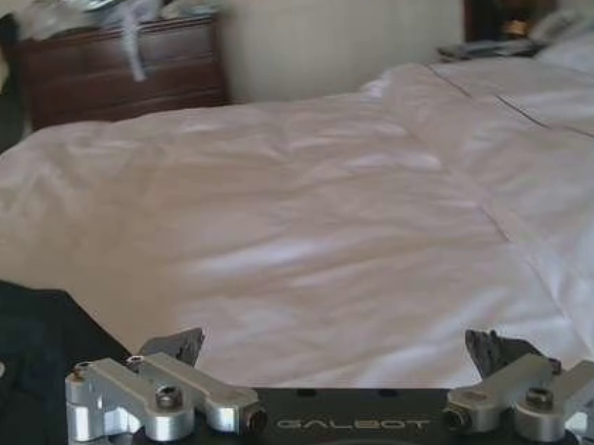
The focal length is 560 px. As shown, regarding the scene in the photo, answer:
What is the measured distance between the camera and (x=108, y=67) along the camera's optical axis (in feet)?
10.194

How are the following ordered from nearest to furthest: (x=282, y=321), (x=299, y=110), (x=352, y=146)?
(x=282, y=321) < (x=352, y=146) < (x=299, y=110)

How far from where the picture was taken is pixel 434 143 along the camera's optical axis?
1.019 m

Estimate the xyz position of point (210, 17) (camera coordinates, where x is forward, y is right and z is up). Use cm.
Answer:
(305.1, -48.1, 113.6)

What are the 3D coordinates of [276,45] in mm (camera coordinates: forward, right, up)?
(3618, -134, 1161)

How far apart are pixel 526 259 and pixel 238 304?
322mm

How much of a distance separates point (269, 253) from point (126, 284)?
18.9cm

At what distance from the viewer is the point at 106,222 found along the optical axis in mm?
925

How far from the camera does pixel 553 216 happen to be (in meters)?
0.613

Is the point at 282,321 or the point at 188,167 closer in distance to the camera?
the point at 282,321

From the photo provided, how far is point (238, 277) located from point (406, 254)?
0.206m

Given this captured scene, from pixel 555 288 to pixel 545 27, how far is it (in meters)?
1.938

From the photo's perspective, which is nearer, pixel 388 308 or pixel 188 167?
pixel 388 308

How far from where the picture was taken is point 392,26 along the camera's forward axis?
3.630 meters

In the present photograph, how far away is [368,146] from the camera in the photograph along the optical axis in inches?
43.72

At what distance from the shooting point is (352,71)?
12.200 feet

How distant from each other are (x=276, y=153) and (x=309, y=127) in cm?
19.3

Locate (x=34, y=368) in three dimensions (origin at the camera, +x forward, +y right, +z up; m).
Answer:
(0.381, -0.179, -0.100)

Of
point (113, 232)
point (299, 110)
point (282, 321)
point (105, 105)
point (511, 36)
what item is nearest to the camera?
point (282, 321)

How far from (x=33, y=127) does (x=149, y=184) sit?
247.9 cm

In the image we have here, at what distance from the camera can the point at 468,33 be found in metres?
3.577

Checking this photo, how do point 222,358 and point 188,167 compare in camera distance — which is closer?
point 222,358

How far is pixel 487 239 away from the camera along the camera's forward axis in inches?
26.33
